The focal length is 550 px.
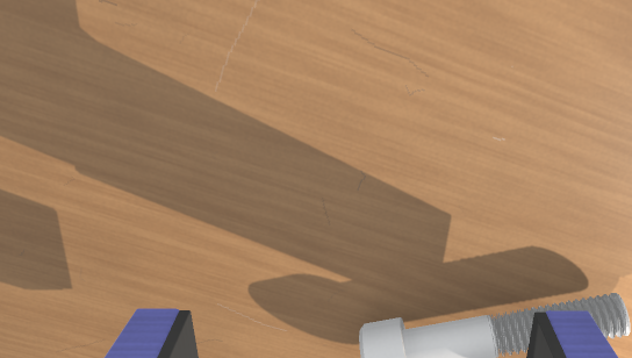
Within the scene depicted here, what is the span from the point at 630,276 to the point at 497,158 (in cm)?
4.5

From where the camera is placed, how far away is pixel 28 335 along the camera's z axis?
14.4 cm

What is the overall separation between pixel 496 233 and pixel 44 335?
0.371 ft

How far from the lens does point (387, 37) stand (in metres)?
0.102

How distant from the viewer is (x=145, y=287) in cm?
13.4

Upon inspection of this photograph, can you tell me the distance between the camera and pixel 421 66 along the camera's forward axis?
0.104 meters

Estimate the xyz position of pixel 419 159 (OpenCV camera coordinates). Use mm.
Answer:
(22, -4, 113)

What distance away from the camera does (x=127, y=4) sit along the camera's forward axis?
4.08 inches

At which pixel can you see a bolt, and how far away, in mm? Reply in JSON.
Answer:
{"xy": [466, 339], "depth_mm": 120}

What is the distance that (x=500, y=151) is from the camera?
0.110 m

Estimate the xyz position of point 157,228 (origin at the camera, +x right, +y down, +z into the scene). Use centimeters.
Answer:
(-3.5, 1.1, 12.6)

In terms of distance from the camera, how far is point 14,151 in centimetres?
12.0

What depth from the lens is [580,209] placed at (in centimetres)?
11.5
